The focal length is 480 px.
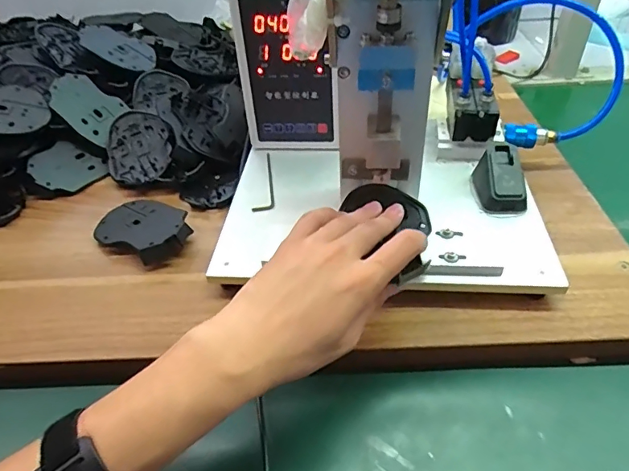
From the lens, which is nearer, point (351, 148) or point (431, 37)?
point (431, 37)

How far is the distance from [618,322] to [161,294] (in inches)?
15.42

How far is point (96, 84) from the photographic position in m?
0.618

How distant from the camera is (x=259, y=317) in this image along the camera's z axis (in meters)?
0.292

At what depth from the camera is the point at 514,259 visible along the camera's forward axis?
407 mm

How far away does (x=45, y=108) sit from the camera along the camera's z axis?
0.580 metres

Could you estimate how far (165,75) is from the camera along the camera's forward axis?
67.0 cm

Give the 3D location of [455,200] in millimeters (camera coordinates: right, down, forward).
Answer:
(139, -34, 470)

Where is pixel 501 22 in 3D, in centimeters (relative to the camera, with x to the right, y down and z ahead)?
(34.9, -39.9, 89.0)

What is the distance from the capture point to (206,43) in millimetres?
803

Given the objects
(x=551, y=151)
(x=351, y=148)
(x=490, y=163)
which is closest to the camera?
(x=351, y=148)

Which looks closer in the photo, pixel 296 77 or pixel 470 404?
pixel 470 404

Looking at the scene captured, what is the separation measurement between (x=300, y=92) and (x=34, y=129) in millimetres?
323

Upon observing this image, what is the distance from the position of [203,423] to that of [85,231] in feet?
1.029

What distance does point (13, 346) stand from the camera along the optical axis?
40.8 centimetres

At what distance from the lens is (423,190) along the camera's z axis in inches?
18.63

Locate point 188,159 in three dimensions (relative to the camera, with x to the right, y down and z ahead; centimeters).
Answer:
(-14.8, -9.0, 56.2)

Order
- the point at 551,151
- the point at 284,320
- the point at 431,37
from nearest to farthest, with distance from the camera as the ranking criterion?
the point at 284,320
the point at 431,37
the point at 551,151

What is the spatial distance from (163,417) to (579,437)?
0.955ft

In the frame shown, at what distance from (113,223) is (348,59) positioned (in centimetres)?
30.8

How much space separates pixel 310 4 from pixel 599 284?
0.333 m

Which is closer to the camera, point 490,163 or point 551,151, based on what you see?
point 490,163

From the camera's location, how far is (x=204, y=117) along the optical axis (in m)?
0.617
